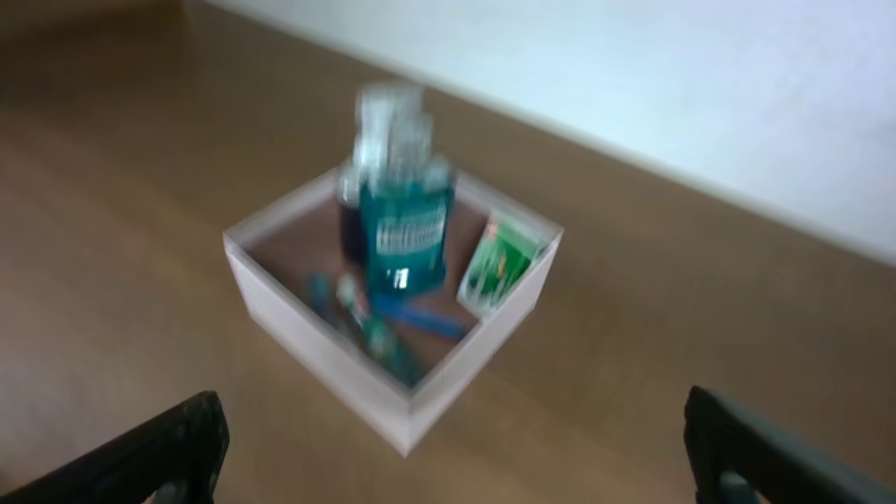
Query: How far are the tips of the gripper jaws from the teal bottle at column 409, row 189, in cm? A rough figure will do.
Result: 26cm.
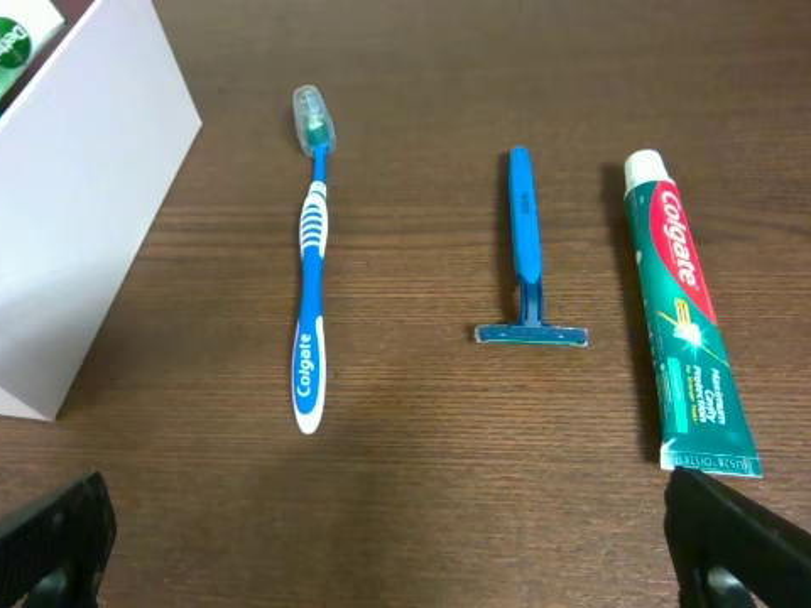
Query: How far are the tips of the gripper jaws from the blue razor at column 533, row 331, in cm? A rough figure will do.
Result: 14cm.
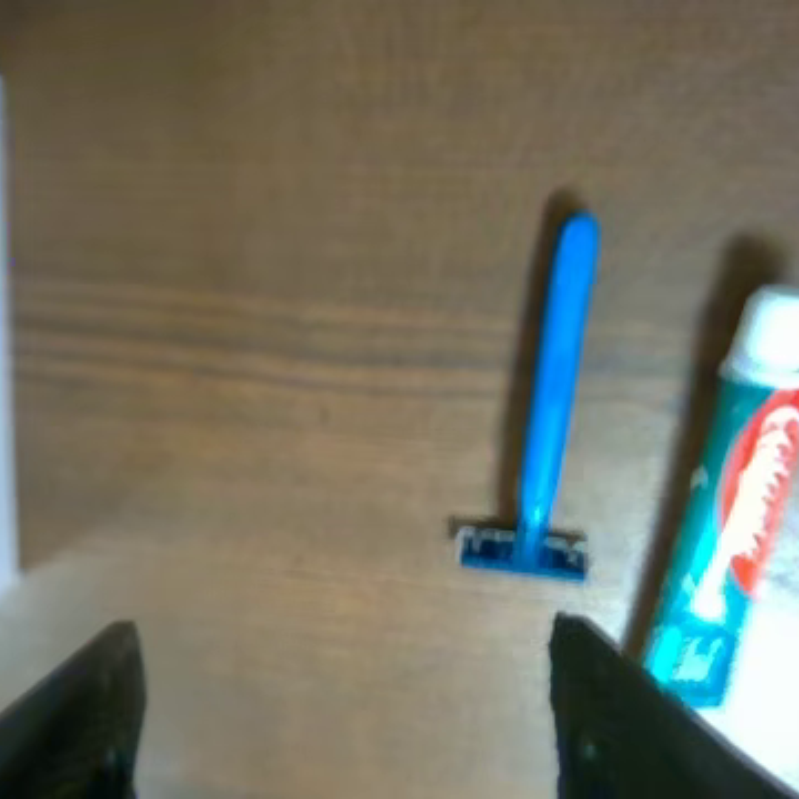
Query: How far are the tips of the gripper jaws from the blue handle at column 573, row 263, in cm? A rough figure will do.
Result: 14cm.
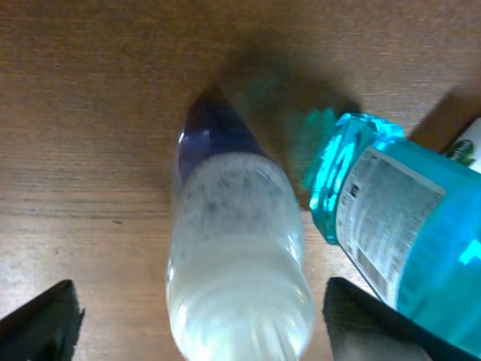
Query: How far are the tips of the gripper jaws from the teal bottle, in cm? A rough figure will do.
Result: 9cm.
